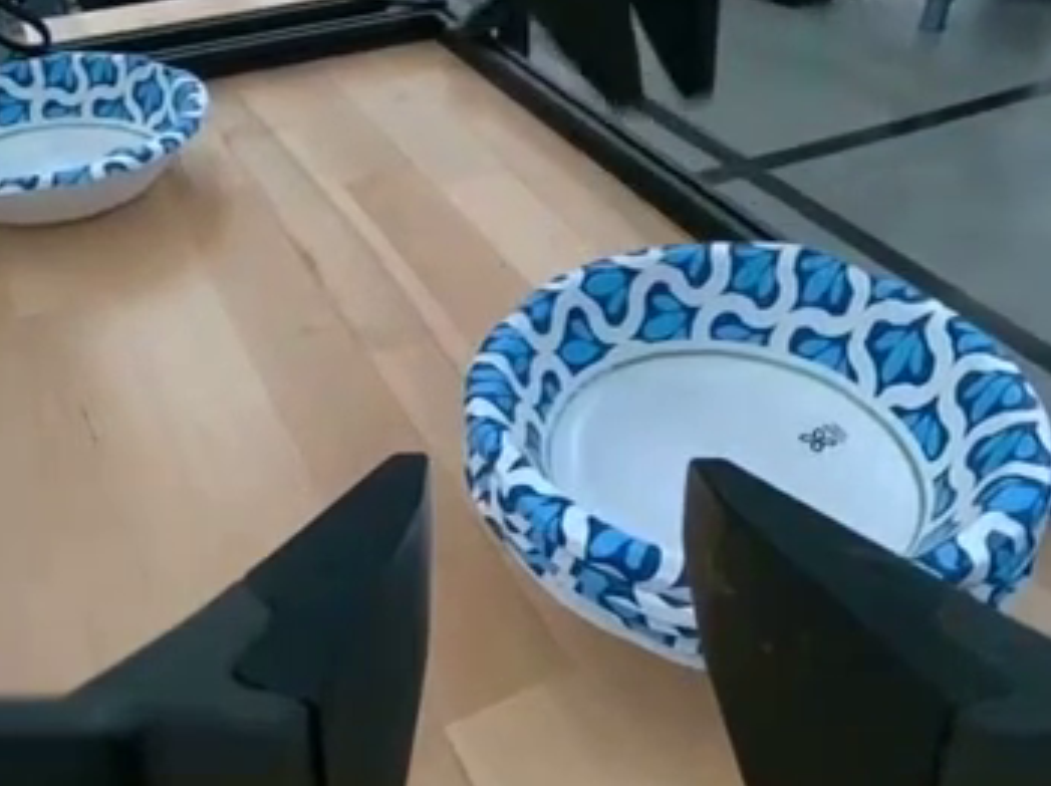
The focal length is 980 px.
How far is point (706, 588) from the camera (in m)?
0.098
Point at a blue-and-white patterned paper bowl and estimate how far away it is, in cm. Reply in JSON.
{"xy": [751, 353], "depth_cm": 39.4}
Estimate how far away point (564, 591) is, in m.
0.289
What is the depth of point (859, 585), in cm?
7.5
